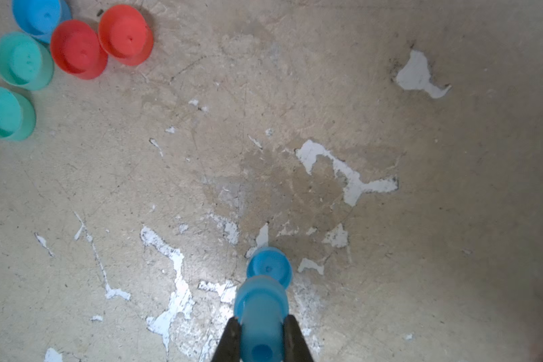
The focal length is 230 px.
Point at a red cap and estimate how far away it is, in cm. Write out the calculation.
Location: (79, 55)
Endpoints: (55, 62), (98, 39)
Size in pixels = √((98 − 55)² + (62 − 39)²) = 49 px
Physical size ≈ 2.6 cm
Distance from the camera = focal length × physical size / size in pixels = 230 × 2.6 / 49 = 12.2 cm
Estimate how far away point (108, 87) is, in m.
0.130
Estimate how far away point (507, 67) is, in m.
0.129
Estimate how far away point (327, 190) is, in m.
0.134
